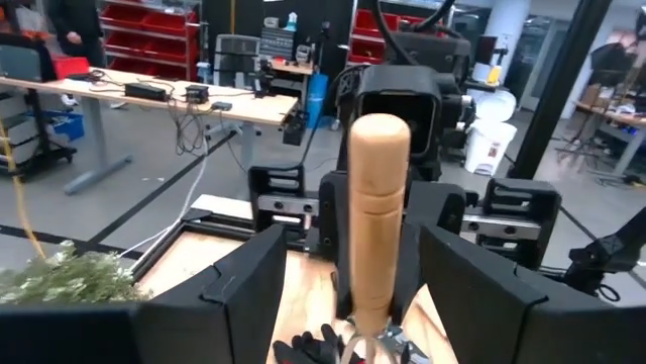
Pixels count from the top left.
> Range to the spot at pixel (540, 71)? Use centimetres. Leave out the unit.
440.9
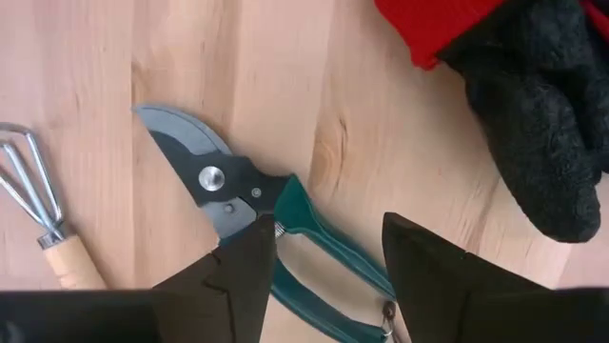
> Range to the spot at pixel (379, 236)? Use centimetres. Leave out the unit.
16.1
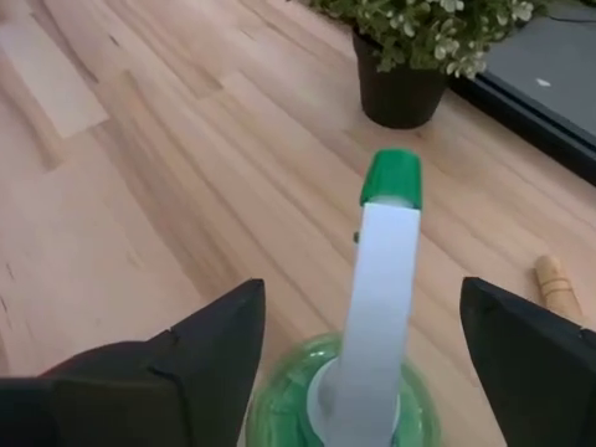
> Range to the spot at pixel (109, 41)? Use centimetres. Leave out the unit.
42.1
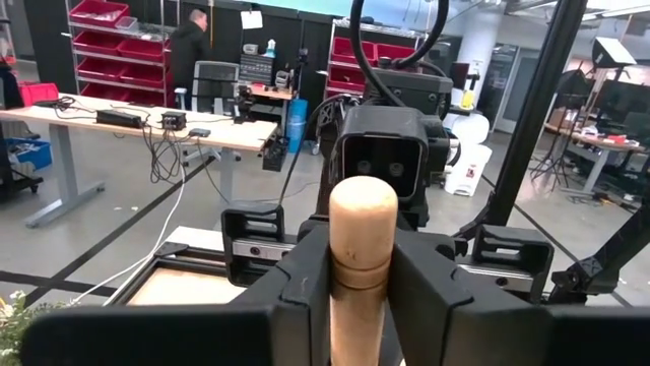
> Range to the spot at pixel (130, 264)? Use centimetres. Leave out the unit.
205.5
